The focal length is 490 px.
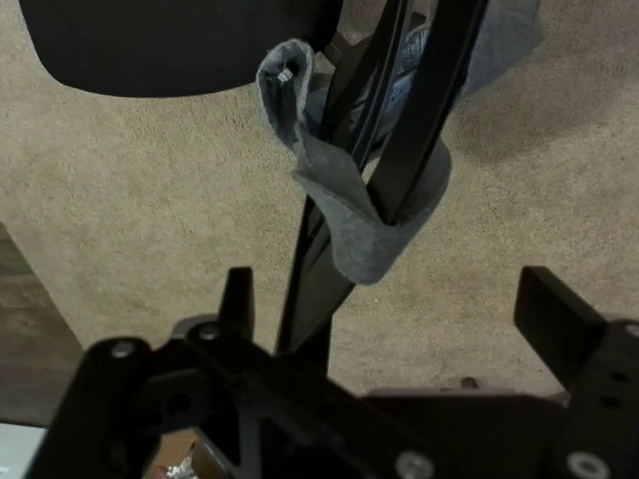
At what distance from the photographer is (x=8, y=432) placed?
2.455m

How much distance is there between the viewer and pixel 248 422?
9.6 cm

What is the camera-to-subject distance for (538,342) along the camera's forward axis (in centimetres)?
15.0

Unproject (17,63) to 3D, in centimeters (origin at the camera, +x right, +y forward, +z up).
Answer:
(-80.5, 126.8, 47.0)

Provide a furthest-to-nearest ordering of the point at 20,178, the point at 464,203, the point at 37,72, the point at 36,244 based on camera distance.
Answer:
the point at 36,244
the point at 20,178
the point at 37,72
the point at 464,203

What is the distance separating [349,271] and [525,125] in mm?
939

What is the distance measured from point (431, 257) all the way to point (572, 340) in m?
1.121

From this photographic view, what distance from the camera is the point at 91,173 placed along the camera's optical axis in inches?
55.58

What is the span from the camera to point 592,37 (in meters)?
0.884

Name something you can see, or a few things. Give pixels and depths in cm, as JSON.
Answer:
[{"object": "top rail", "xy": [424, 114], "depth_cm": 17.0}]

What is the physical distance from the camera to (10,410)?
243.9 cm

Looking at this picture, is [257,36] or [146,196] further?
[146,196]

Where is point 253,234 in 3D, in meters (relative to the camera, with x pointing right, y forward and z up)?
(-0.186, 1.372, 0.014)

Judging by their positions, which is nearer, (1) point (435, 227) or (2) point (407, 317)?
(1) point (435, 227)

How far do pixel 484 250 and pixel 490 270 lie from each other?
0.193 ft

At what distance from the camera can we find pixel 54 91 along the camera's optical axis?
1286 mm

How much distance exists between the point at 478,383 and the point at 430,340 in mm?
191

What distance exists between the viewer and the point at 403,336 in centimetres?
139.6
